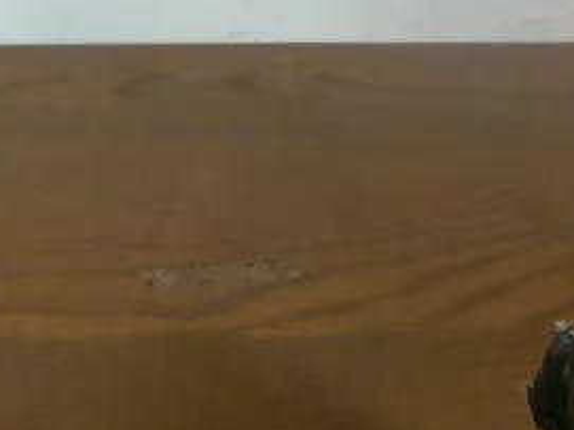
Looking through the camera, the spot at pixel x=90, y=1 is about 0.557 m away.
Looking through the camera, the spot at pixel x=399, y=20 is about 0.626 m away.
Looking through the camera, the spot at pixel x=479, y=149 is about 0.495 m away.
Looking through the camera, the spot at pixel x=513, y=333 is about 0.355 m away.
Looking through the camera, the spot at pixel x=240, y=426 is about 0.291 m away.
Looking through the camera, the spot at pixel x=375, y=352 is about 0.333 m away.
